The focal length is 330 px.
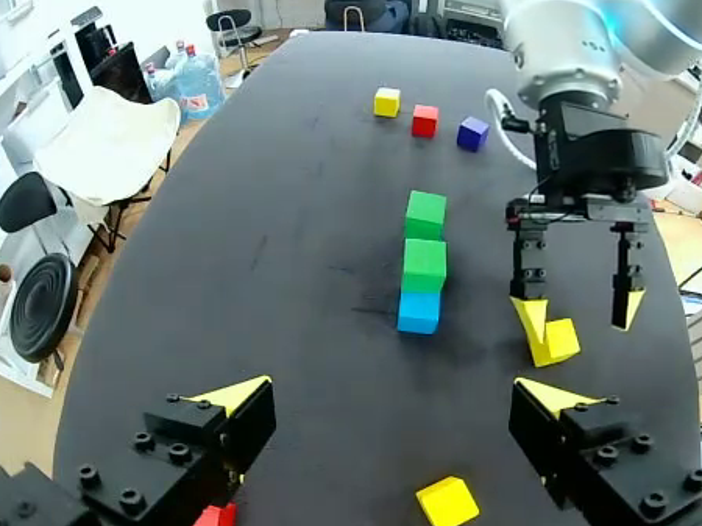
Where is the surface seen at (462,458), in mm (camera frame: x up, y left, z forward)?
(-148, -80, 206)

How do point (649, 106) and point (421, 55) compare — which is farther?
point (649, 106)

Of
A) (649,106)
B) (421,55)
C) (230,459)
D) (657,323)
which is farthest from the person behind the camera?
(649,106)

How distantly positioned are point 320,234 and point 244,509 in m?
0.26

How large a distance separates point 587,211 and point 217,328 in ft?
1.04

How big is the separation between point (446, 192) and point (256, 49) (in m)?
3.04

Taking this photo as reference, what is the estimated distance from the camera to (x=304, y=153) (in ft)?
1.28

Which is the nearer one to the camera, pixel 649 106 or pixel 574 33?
pixel 574 33

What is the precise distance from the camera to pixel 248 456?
0.08m

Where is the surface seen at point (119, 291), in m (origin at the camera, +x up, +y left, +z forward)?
(-0.030, 0.259, 0.298)

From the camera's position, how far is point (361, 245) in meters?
0.31

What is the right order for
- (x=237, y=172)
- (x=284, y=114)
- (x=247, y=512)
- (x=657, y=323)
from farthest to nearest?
1. (x=284, y=114)
2. (x=237, y=172)
3. (x=657, y=323)
4. (x=247, y=512)

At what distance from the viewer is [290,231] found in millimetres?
325

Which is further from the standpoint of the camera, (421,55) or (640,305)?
(421,55)

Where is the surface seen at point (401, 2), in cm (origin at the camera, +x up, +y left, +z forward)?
(175.0, -27.6, 167.6)

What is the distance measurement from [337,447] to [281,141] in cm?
36.0

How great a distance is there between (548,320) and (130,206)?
182.6 centimetres

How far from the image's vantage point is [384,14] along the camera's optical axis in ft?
4.99

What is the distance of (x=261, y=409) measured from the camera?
9.6 centimetres

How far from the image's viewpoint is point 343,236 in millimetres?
319

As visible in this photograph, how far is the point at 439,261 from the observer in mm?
231

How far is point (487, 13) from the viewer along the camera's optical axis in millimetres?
1901

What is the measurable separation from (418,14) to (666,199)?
2.10 meters
